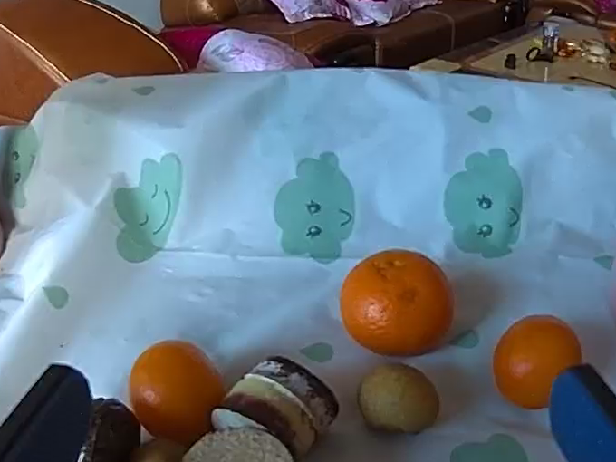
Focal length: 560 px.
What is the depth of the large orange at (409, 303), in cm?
22.3
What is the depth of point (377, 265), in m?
0.224
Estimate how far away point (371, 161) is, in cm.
31.1
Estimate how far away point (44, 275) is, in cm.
24.7
